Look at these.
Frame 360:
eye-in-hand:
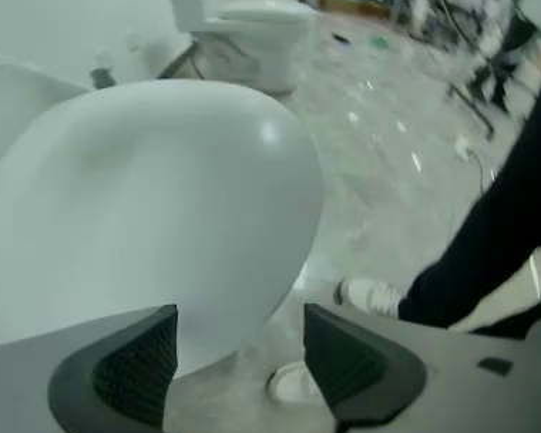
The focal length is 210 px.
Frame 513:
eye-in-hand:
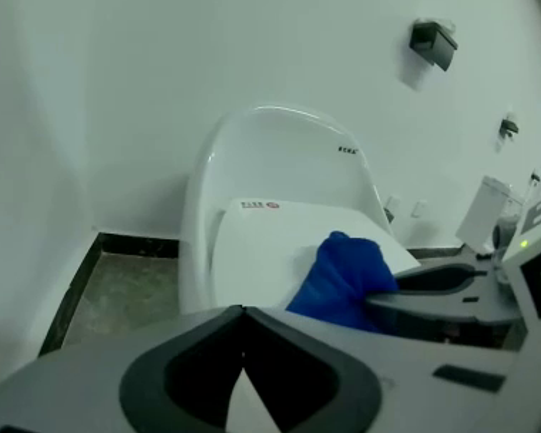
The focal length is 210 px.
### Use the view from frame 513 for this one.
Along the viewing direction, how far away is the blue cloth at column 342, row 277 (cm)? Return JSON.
{"estimate_cm": 19}

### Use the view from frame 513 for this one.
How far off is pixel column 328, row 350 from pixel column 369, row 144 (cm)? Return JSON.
{"estimate_cm": 88}

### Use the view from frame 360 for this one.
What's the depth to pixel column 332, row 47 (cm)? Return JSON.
{"estimate_cm": 171}

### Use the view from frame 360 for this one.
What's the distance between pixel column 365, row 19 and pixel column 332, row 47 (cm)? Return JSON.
{"estimate_cm": 276}

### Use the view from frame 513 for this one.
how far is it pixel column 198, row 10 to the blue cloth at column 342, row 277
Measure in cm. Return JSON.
{"estimate_cm": 69}

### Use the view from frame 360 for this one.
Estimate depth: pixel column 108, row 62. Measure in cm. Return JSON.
{"estimate_cm": 64}

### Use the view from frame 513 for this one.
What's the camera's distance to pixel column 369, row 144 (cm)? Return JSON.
{"estimate_cm": 80}

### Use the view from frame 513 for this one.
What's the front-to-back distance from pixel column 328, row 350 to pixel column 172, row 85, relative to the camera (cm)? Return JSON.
{"estimate_cm": 43}

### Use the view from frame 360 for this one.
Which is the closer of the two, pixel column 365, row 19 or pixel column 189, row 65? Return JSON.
{"estimate": "pixel column 189, row 65"}

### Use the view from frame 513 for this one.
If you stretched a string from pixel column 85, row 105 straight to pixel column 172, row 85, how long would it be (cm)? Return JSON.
{"estimate_cm": 27}

